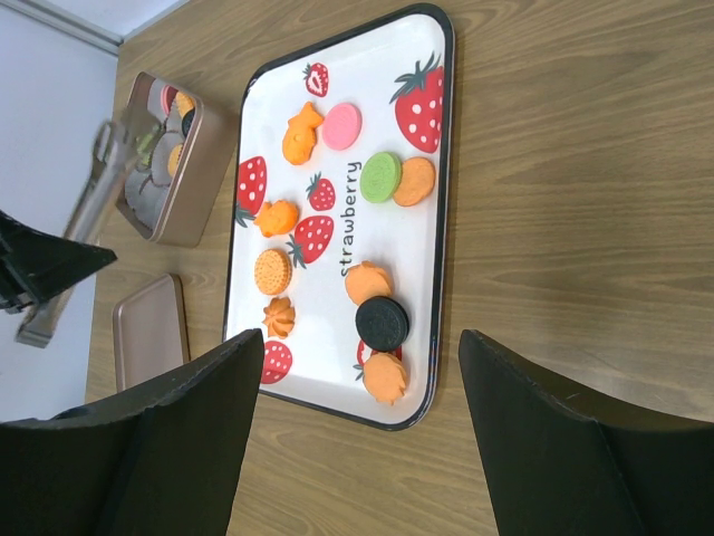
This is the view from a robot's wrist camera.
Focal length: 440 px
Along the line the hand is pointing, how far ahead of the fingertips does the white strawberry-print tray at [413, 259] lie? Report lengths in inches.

6.1in

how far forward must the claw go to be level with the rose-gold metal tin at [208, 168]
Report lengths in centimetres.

34.1cm

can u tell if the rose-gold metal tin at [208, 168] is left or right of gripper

left

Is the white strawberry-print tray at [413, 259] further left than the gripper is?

no

